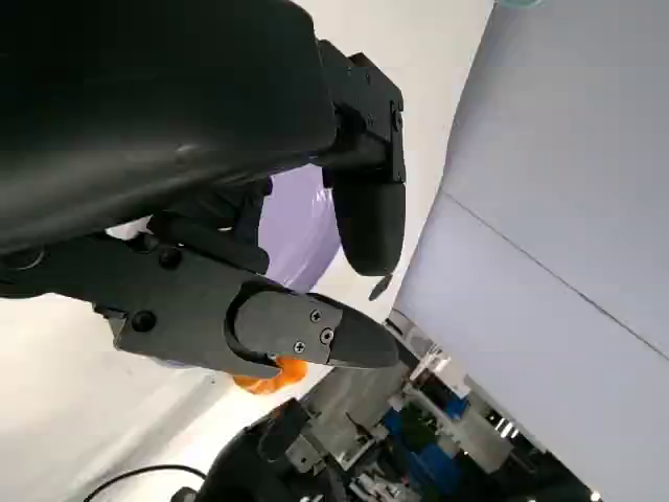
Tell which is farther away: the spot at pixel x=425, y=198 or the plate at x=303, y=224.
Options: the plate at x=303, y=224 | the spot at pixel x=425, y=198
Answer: the spot at pixel x=425, y=198
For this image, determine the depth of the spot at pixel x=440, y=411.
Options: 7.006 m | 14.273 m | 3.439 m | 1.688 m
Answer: 3.439 m
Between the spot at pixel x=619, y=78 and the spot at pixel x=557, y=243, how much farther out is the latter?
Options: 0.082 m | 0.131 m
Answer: 0.131 m
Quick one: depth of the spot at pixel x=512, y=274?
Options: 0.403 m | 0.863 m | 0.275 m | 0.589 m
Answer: 0.589 m
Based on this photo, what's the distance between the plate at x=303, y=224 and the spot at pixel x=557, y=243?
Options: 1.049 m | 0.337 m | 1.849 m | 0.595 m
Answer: 0.337 m
